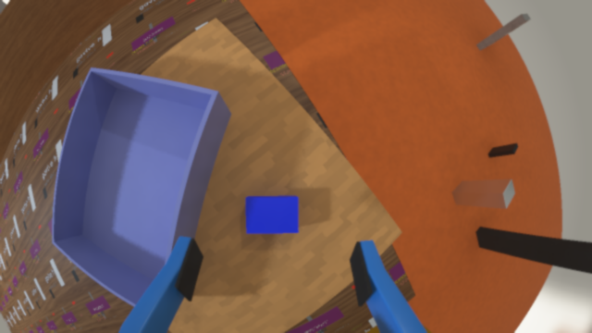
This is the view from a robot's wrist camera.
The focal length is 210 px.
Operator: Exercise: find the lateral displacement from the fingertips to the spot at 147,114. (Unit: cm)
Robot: Left 17.6 centimetres
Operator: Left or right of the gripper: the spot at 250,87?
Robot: Left
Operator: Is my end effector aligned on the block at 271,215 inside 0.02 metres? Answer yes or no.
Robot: No
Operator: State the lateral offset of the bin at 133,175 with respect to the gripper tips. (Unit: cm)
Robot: Left 19.1 centimetres
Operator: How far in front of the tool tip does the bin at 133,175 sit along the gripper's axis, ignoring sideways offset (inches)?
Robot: 4.0 inches
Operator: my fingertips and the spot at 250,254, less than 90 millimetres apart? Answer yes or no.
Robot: No
